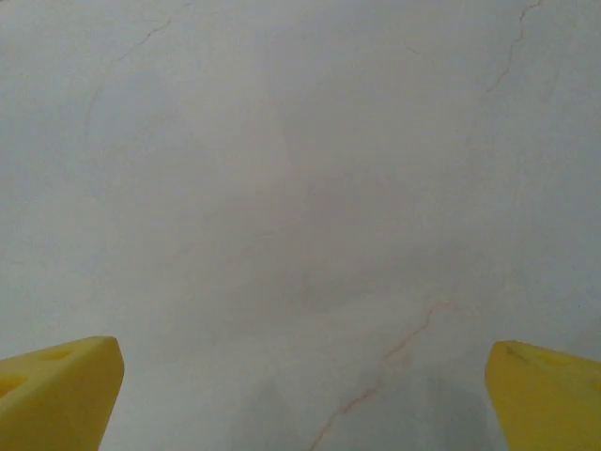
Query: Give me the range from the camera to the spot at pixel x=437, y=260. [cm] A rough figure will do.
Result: 16
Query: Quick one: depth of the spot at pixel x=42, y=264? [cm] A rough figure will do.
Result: 20
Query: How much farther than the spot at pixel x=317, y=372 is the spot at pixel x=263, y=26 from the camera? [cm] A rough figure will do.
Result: 10
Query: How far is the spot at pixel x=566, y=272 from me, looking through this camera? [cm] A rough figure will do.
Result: 15
